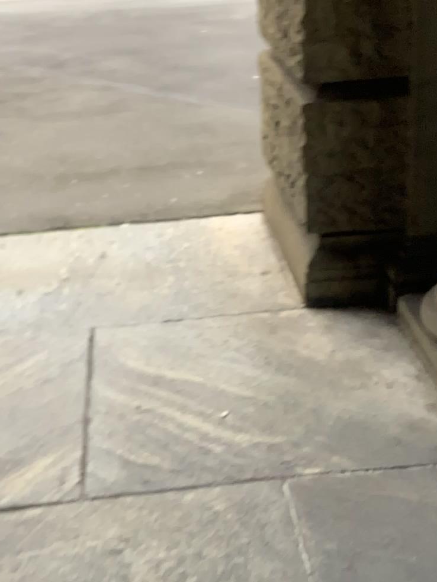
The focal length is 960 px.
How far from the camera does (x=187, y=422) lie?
2.65 metres

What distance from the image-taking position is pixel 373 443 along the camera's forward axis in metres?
2.51

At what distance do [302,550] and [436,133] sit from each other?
149 centimetres

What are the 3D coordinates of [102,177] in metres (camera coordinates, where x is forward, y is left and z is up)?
(4.66, 0.57, 0.56)

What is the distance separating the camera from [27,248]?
3894mm

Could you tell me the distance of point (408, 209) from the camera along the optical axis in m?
3.17

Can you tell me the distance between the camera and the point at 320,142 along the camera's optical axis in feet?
10.1

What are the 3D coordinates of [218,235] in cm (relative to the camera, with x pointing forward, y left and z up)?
(389, 0, 23)

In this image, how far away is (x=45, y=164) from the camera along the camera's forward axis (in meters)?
4.87

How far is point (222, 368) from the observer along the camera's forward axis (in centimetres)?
290

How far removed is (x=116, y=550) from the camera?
7.19 ft

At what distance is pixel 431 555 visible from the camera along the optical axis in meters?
2.12

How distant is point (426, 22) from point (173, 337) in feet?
4.18

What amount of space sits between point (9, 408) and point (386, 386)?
1.08 metres

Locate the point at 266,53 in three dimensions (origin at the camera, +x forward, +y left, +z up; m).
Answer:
(3.21, -0.17, 0.81)
